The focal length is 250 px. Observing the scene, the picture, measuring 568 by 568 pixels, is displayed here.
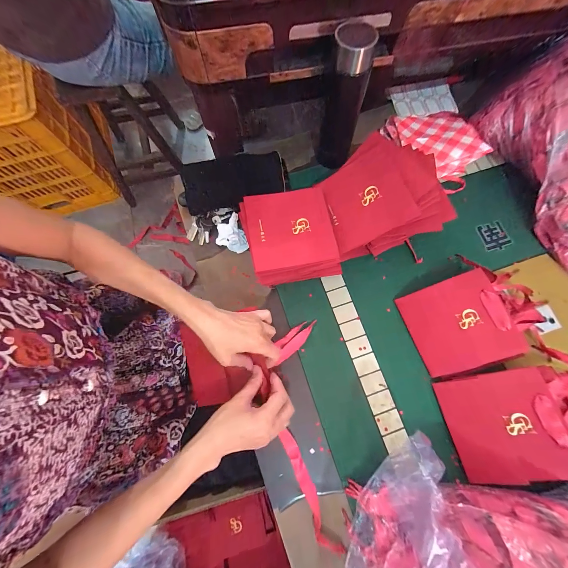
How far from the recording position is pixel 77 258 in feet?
1.084

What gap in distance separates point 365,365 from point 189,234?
1.332 feet

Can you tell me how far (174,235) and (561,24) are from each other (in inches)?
42.88

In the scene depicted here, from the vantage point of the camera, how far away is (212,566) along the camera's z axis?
0.585 metres

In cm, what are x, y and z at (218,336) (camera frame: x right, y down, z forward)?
(-9.0, 7.2, 34.2)

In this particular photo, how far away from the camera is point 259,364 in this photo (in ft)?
1.282

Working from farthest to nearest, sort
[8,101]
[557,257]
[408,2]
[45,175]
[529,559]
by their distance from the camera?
[45,175], [8,101], [557,257], [408,2], [529,559]

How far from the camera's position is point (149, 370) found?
0.424 metres

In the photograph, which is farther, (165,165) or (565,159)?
(165,165)

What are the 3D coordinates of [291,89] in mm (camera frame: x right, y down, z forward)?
(13, -325, 417)

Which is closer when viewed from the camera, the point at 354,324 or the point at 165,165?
the point at 354,324

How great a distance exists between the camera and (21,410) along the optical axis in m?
0.214

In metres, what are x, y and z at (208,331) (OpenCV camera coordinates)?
(-0.103, 0.065, 0.341)

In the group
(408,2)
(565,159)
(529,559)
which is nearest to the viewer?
(529,559)

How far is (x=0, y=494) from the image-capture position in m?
0.188

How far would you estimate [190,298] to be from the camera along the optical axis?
0.344 meters

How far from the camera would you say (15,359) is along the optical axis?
212 mm

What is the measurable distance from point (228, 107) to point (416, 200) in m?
0.349

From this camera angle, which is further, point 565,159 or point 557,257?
point 557,257

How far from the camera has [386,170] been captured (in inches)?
15.65

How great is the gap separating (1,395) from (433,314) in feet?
1.742

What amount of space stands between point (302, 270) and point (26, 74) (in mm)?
975

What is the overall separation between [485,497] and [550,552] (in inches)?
2.30
